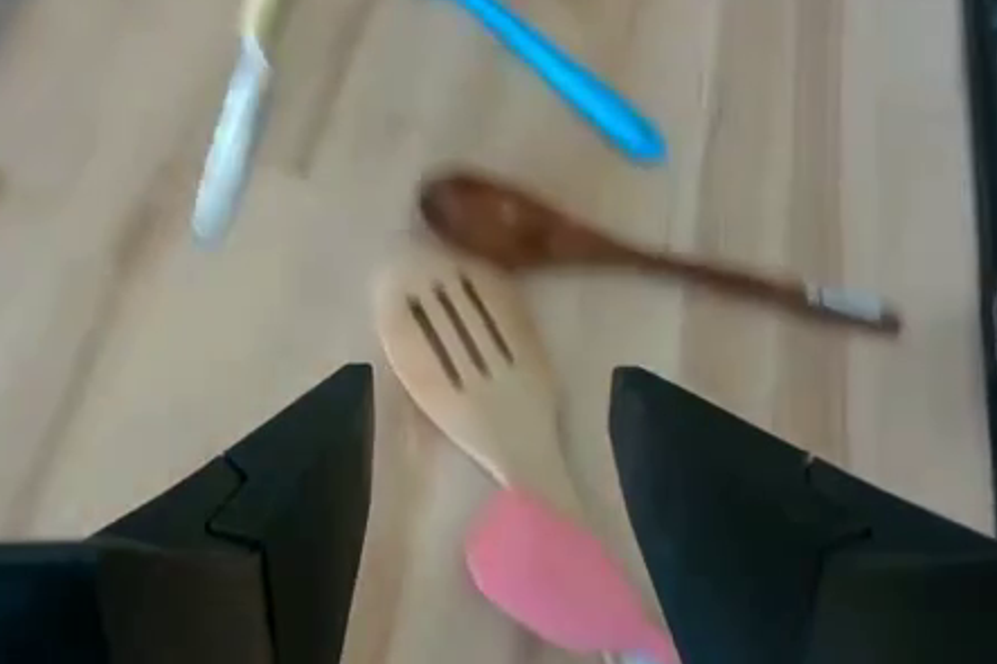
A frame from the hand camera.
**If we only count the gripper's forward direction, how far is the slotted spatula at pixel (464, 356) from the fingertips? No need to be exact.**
It's 7 inches.

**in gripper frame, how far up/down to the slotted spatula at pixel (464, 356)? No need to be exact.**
It's 3 inches down.

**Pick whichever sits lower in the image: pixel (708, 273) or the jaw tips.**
In the image, the jaw tips appear lower than pixel (708, 273).

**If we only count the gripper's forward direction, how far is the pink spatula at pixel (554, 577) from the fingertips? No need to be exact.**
It's 4 inches.

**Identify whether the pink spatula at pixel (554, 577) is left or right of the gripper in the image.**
Going by the photo, right.

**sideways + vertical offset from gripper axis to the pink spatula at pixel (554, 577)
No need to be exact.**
Shift 1 inch right and 5 inches down.

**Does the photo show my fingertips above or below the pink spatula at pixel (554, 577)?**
The fingertips appear above the pink spatula at pixel (554, 577) in the photo.

